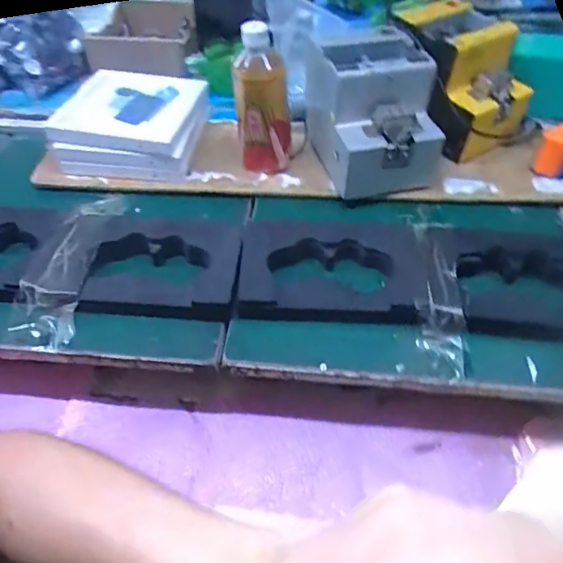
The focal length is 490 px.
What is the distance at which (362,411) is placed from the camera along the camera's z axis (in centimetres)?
57.0

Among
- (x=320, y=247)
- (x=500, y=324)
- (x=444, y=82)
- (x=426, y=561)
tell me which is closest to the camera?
(x=426, y=561)

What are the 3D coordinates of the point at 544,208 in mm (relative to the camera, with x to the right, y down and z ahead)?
(353, -98, 654)

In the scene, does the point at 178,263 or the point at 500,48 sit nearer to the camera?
the point at 178,263

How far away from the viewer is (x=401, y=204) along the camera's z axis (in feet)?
2.109

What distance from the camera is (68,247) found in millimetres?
544

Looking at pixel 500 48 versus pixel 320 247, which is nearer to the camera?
pixel 320 247

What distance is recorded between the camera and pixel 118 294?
0.524m

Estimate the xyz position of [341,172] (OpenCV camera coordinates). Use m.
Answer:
(0.077, -0.140, 0.628)

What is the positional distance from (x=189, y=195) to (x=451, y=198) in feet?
1.161

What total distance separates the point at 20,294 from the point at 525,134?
736 millimetres

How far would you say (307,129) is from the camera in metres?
0.712

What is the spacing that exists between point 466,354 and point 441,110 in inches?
12.63

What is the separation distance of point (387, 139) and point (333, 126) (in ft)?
0.220

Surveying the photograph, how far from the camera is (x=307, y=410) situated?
575mm

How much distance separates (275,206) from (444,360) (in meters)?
0.293

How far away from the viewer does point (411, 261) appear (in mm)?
552

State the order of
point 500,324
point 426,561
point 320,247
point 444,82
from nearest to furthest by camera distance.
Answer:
point 426,561 → point 500,324 → point 320,247 → point 444,82

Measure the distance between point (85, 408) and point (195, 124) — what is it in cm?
42.1

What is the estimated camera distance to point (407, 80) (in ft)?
1.959

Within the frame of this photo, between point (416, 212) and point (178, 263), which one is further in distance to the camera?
point (416, 212)

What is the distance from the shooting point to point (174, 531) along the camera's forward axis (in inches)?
10.28

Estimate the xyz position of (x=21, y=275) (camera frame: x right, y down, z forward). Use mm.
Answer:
(-273, -6, 512)
